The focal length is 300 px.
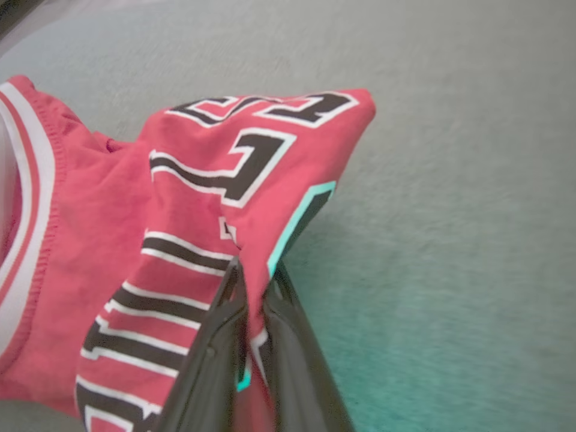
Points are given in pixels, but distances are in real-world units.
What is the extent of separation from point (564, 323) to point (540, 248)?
0.097 ft

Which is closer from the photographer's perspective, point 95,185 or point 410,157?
point 95,185

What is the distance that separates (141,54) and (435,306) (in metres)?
0.310

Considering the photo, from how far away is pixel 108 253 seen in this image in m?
0.107

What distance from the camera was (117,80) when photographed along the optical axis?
0.255 meters

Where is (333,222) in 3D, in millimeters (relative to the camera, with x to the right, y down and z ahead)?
(21, 3, 147)

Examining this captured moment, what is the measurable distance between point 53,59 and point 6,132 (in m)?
0.262

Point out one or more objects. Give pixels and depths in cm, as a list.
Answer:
- cloth (96, 240): 10.9 cm
- cushion (468, 180): 14.8 cm

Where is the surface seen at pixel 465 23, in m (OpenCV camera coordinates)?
(0.116, -0.127, 0.215)

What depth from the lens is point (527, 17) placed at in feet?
0.690

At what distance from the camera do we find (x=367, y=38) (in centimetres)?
21.9

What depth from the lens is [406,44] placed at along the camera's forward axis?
20.8 cm

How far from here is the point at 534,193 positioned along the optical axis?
0.140 meters

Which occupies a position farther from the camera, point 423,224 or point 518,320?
point 423,224

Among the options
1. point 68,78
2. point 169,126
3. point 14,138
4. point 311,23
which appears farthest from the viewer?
point 68,78

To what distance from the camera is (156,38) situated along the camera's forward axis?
0.945 feet

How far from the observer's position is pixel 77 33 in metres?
0.355

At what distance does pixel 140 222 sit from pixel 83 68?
27.4 centimetres
